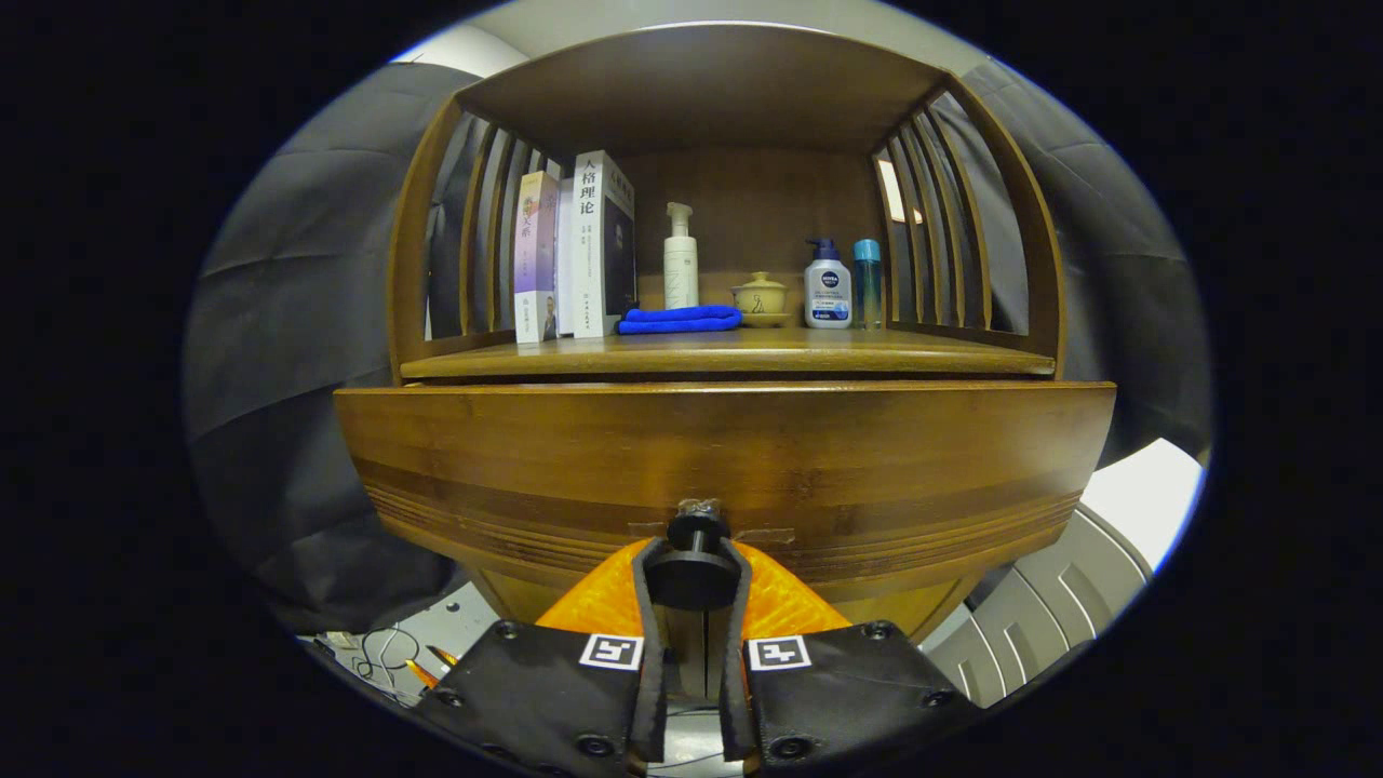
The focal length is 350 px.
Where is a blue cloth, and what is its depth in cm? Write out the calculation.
Position in the image: (708, 317)
Endpoints: (619, 322), (741, 317)
Apparent size = sqrt((741 - 619)**2 + (322 - 317)**2) = 122 px
Real size ~ 13.6 cm
Depth = focal length * real size / apparent size = 350 * 13.6 / 122 = 39.0 cm
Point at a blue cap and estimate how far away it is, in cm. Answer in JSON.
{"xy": [867, 246], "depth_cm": 39.4}
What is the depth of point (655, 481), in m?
0.17
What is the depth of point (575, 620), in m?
0.08
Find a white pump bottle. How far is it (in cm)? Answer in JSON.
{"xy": [679, 246], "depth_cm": 40.9}
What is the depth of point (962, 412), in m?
0.15
